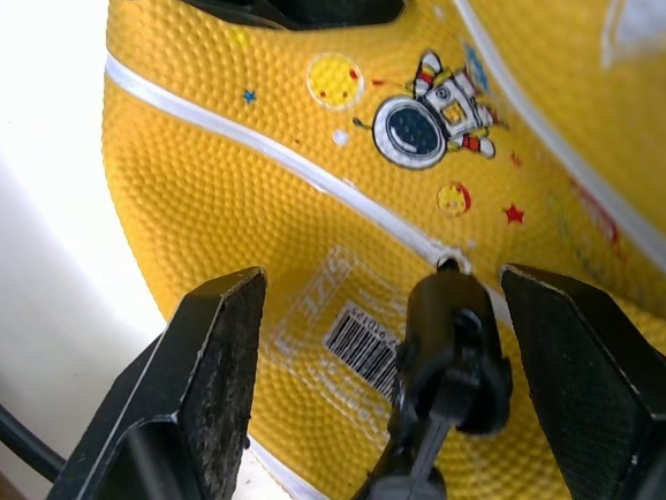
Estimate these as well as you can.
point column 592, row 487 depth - 7 cm
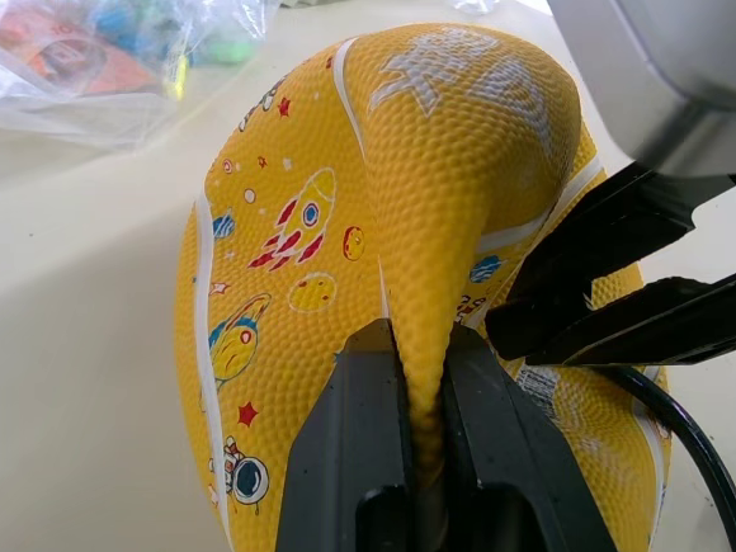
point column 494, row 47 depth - 10 cm
